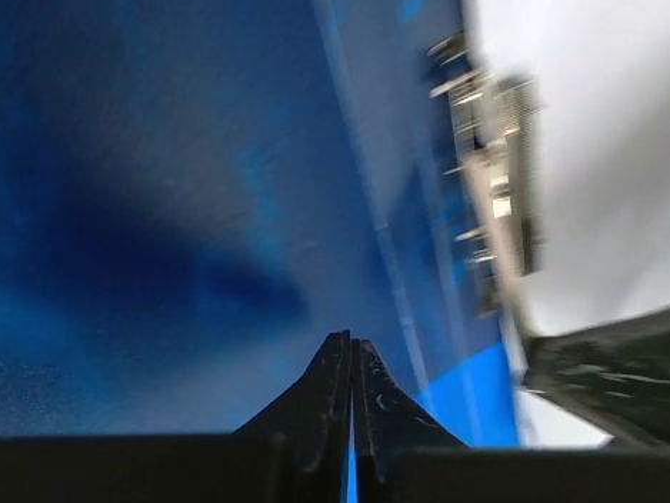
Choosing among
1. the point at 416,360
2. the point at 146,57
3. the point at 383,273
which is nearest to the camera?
the point at 146,57

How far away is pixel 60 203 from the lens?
125 mm

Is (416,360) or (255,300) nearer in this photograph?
(255,300)

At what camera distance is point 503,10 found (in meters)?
0.15

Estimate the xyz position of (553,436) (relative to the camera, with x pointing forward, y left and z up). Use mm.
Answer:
(248, -101, -85)

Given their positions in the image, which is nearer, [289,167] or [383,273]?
[289,167]

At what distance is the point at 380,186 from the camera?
0.16m

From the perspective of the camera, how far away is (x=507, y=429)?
9.45 inches

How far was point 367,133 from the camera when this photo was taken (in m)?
0.15

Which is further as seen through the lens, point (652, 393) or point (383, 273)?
point (383, 273)

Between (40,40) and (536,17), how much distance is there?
0.394 feet

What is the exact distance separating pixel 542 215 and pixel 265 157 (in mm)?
98

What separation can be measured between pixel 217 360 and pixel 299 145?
6.6 cm

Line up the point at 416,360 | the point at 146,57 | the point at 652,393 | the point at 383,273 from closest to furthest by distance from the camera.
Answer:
the point at 146,57 → the point at 652,393 → the point at 383,273 → the point at 416,360

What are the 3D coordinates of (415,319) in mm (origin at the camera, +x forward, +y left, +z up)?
(184, -27, -23)

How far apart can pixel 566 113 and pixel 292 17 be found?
91 mm

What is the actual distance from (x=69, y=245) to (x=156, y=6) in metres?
0.06

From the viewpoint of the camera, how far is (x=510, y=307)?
0.18m

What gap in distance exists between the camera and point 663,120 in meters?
0.19

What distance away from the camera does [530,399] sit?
0.23m

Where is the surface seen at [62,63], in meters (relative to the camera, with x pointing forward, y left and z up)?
(0.113, 0.054, 0.037)

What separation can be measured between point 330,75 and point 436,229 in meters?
0.06

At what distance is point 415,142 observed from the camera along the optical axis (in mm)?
154
